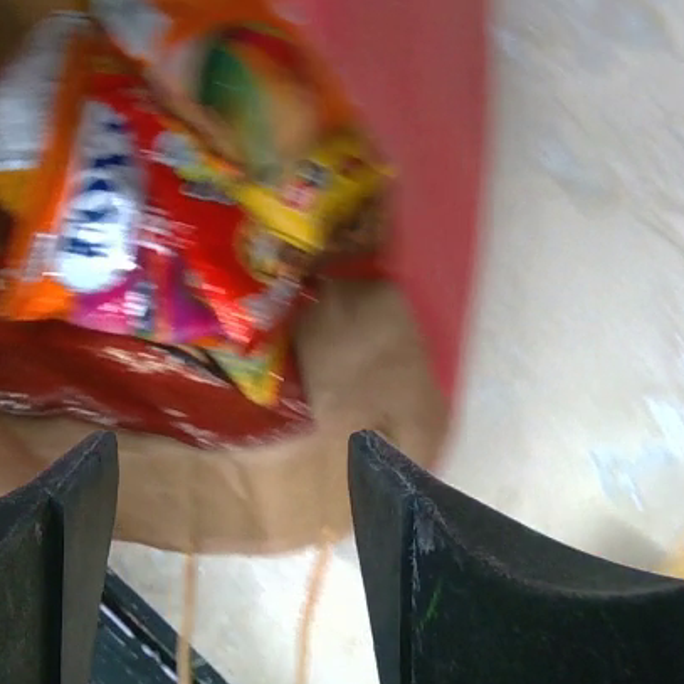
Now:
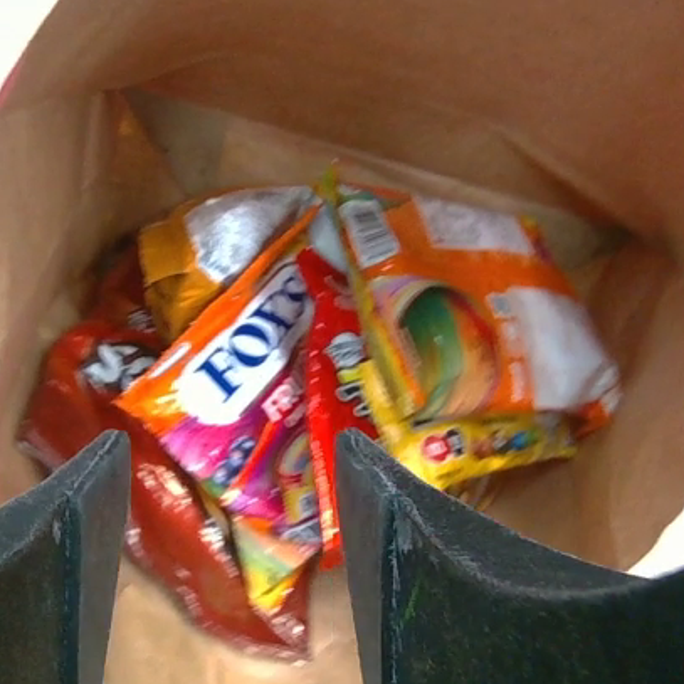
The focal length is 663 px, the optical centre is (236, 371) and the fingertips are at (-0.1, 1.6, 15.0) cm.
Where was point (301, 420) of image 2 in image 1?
[176, 236]
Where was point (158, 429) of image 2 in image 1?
[65, 317]
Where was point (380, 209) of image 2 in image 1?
out of view
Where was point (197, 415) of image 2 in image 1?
[87, 288]
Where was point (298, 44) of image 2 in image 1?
out of view
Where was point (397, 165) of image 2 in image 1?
out of view
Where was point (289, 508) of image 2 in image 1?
[226, 313]
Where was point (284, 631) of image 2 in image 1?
[291, 411]
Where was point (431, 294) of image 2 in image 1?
[215, 46]
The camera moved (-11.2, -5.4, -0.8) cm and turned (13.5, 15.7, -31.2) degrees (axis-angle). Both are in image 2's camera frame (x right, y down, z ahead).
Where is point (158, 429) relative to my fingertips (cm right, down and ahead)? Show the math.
Same point in image 1: (65, 317)
Lens distortion: small
Corrected for the turn = (65, 317) rotated by (-13.5, -15.7, 31.2) degrees = (-120, 328)
Shift in x = -120 − 158 = -278 px
Pixels from centre = -120 − 236 = -356 px
Depth = (focal length × move right − pixels from centre × move ahead) ÷ shift = (663 × (-11.2) − (-356) × (-0.8)) ÷ (-278) = (-7425.6 − 284.8) ÷ (-278) = -7710.4 ÷ (-278) = 27.7 cm
Right of the camera = (x − centre x) × depth ÷ focal length = (158 − 236) × 27.7 ÷ 663 = -3.3 cm
Down from the camera = (y − centre y) × depth ÷ focal length = (429 − 371) × 27.7 ÷ 663 = 2.4 cm
From the fingertips = (right, down, depth) − fingertips = (-3.3, 2.4, 27.7) − (-0.1, 1.6, 15.0) = (-3.2, 0.8, 12.7) cm
Between the fingers? no
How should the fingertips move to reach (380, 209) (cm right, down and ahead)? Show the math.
Same point in image 1: out of view, so can't triangulate
Depth by eye ≈ 31.6 cm
Right of the camera = (x − centre x) × depth ÷ focal length = (380 − 236) × 31.6 ÷ 663 = 6.9 cm
Down from the camera = (y − centre y) × depth ÷ focal length = (209 − 371) × 31.6 ÷ 663 = -7.7 cm
From the fingertips = (right, down, depth) − fingertips = (6.9, -7.7, 31.6) − (-0.1, 1.6, 15.0) = (7.0, -9.3, 16.6) cm
Between the fingers? no
